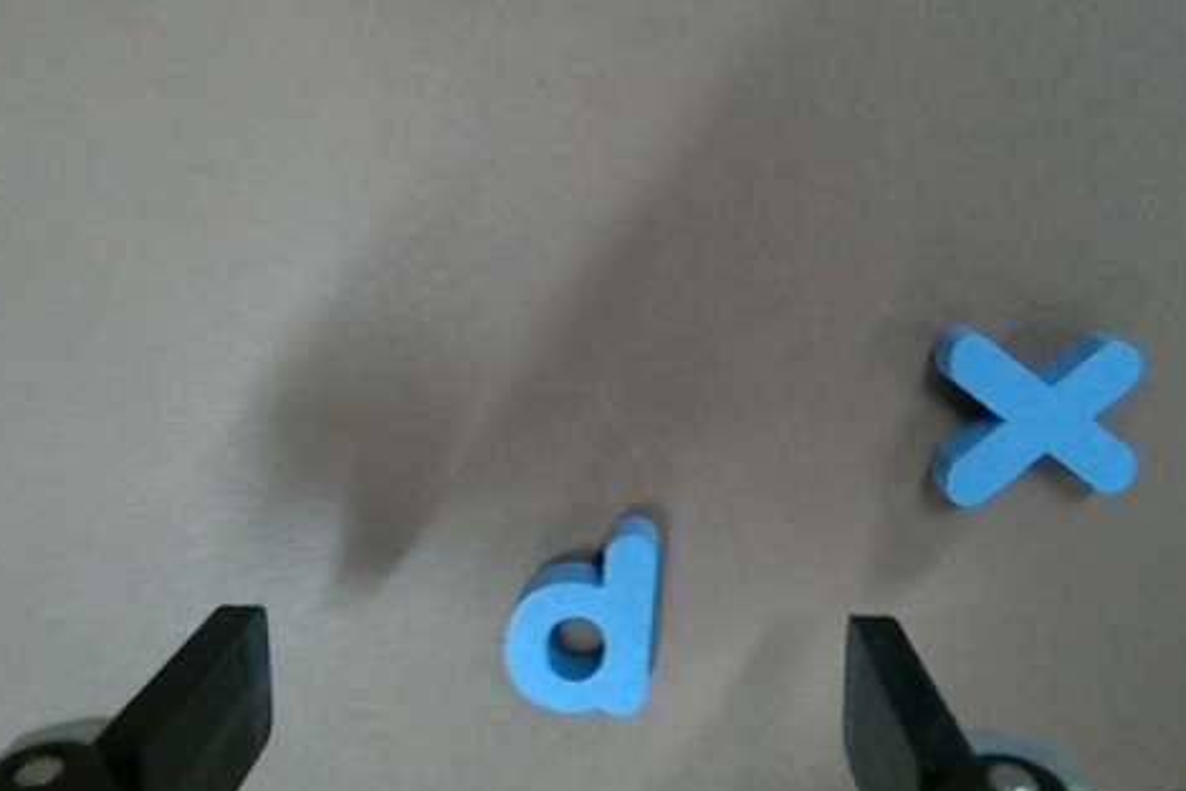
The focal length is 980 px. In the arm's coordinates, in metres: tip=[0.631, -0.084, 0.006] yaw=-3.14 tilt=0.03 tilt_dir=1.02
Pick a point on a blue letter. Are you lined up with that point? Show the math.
Blue letter: at (615, 595)
Going straight down, the gripper lands at: (560, 650)
Error right in the picture ≈ 0.010 m
Error up in the picture ≈ 0.011 m
Picture right, in the arm's axes = (cos(yaw), sin(yaw)) = (cos(-3.14), sin(-3.14)) = (-1.000, -0.002)
Picture up, in the arm's axes = (-sin(yaw), cos(yaw)) = (0.002, -1.000)
Move = error right × picture right + error up × picture up = 0.010 × (-1.000, -0.002) + 0.011 × (0.002, -1.000) = (-0.010, -0.011) m
Goal = tip + move = (0.631, -0.084) + (-0.010, -0.011) = (0.621, -0.095) m
Length of the move = √((-0.010)² + (-0.011)²) = 0.015 m
Lined up (within 0.02 m)? 0.015 < 0.02, so yes
